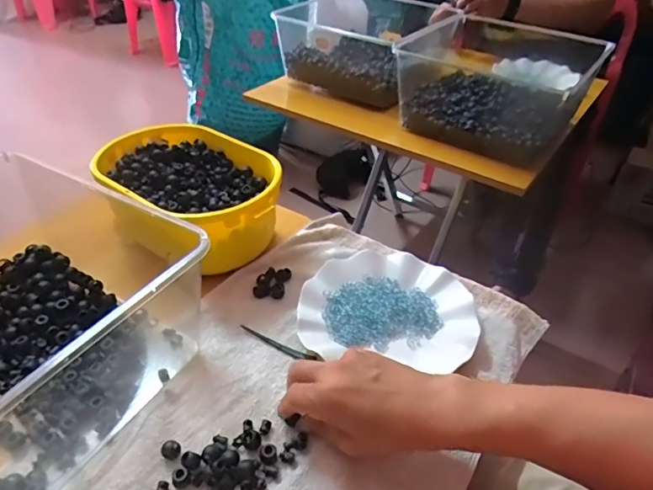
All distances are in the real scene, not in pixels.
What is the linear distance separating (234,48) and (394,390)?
4.267 feet

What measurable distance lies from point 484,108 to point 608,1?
0.626m

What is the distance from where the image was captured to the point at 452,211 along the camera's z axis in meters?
1.488

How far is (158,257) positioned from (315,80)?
58.8cm

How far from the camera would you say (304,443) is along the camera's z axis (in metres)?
0.414

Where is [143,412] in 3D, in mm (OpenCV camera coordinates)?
(-162, 148, 430)

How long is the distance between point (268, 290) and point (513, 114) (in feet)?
1.884

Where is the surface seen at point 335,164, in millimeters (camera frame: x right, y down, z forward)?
(31, -285, 1722)

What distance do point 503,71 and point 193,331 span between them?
94.2cm

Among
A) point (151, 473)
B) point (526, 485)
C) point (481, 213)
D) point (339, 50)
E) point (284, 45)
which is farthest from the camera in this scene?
point (481, 213)

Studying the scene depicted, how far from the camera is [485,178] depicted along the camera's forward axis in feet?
2.626

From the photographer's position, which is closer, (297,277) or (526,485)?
(526,485)

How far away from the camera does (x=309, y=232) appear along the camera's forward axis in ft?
2.066

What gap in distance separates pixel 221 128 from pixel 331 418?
1.353m

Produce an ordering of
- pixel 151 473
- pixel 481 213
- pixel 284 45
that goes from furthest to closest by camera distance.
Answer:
pixel 481 213 → pixel 284 45 → pixel 151 473

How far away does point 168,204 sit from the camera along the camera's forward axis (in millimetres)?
570

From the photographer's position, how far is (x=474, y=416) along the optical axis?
36.9 cm

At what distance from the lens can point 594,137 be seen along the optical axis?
58.16 inches

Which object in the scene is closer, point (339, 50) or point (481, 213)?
point (339, 50)

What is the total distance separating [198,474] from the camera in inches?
15.27

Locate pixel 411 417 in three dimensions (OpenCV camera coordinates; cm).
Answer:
(6.4, 12.9, 36.4)

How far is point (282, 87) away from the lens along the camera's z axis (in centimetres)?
102.9
